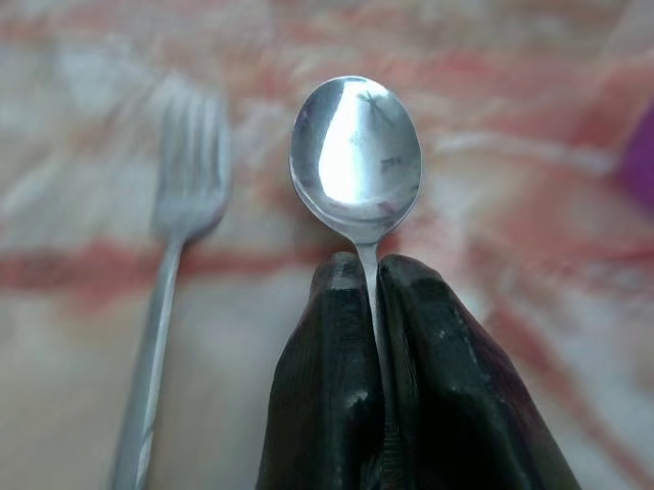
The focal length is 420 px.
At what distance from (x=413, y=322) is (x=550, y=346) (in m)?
0.061

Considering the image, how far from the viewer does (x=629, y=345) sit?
111mm

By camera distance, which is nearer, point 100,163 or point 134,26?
point 100,163

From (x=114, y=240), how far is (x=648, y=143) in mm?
178

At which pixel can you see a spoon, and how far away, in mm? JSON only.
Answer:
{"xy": [356, 153], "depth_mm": 127}

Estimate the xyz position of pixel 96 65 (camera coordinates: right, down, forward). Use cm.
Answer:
(-11.0, -8.5, 19.5)

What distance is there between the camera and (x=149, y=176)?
0.145 meters

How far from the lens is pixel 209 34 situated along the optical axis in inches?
8.74

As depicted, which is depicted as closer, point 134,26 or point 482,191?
point 482,191

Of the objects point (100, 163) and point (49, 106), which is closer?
point (100, 163)

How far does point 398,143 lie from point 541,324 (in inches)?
2.64

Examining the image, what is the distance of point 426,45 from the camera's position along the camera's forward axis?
22.3 cm

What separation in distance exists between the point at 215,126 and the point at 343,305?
0.388ft

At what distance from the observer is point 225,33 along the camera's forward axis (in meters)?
0.224

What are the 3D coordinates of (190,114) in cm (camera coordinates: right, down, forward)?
(-5.6, -5.3, 17.0)

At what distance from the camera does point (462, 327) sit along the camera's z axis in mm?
67

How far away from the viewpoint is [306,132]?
129mm

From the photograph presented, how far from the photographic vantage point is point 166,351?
10.3cm
